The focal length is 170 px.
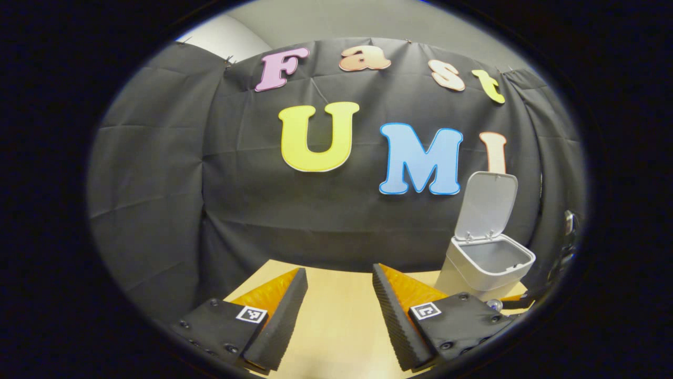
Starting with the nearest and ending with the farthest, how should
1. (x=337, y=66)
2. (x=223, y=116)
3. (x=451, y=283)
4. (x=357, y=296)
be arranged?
1. (x=451, y=283)
2. (x=357, y=296)
3. (x=337, y=66)
4. (x=223, y=116)

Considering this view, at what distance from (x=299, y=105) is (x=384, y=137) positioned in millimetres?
443

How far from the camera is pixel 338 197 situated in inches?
28.65

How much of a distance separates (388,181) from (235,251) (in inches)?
38.22

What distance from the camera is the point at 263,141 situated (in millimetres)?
748

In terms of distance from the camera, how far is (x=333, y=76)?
66.9 centimetres

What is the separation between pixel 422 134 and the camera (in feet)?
2.12

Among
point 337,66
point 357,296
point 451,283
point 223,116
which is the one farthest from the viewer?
point 223,116

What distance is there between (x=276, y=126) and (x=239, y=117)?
28.1 centimetres

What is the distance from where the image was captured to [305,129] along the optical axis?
710 millimetres

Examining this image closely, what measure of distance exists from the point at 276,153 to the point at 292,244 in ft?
1.67

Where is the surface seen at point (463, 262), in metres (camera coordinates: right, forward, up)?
(0.287, 0.265, -0.177)

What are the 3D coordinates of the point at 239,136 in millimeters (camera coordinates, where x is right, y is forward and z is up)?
(-522, 765, 353)

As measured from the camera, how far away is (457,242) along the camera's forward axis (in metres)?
0.36

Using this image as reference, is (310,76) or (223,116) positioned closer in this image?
(310,76)

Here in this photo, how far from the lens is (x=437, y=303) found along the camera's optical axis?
0.198 feet

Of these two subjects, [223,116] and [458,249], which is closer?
[458,249]

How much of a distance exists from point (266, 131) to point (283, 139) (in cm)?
11.9

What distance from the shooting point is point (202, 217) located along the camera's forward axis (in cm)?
77.5

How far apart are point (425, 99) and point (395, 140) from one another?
0.32 m

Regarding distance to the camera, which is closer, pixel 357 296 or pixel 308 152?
pixel 357 296

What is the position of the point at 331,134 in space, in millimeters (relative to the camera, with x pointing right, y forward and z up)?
(-16, 705, 294)

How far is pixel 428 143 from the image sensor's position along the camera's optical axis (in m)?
0.65
